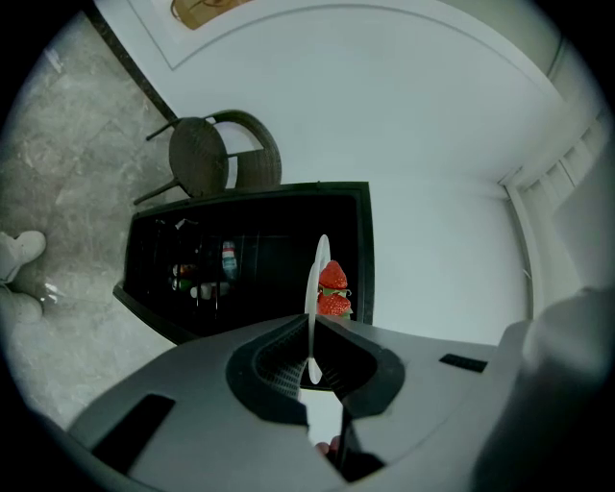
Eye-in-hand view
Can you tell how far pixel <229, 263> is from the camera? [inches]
23.6
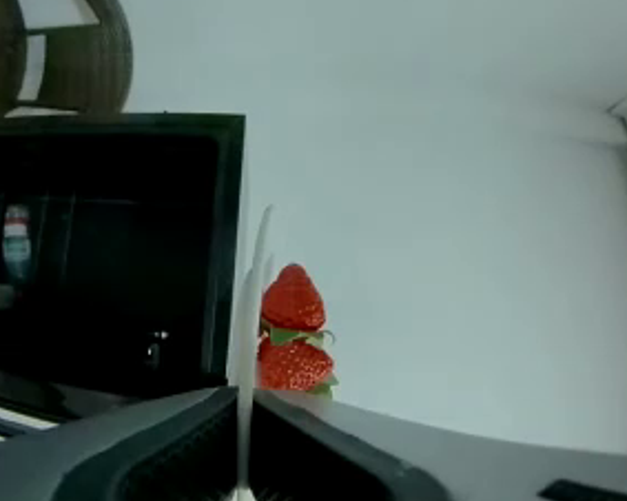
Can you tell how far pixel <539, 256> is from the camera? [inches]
43.9
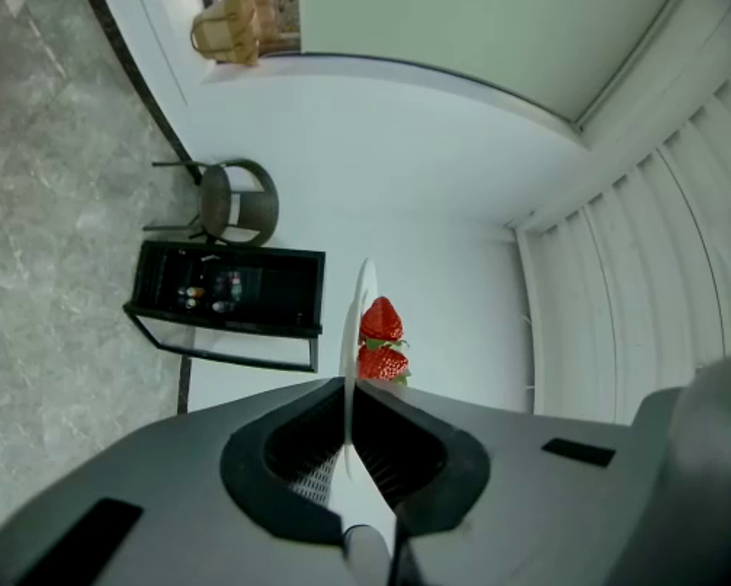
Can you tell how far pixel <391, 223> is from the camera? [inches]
66.2
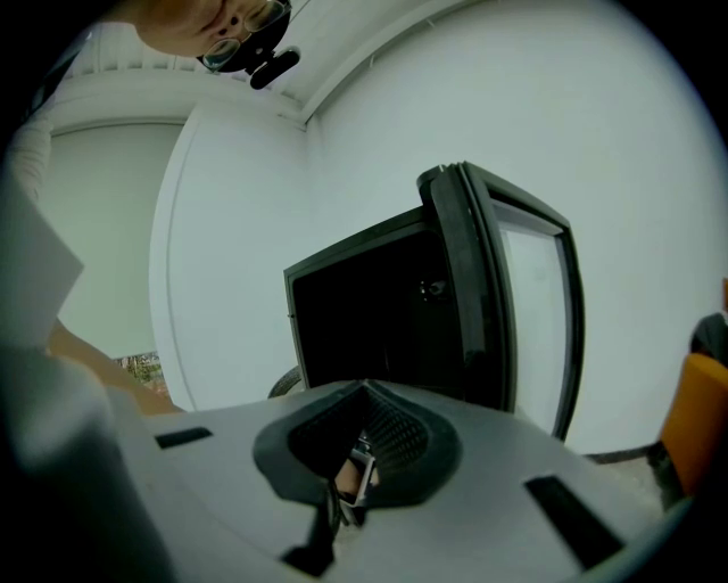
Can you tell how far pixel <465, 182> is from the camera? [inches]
4.5
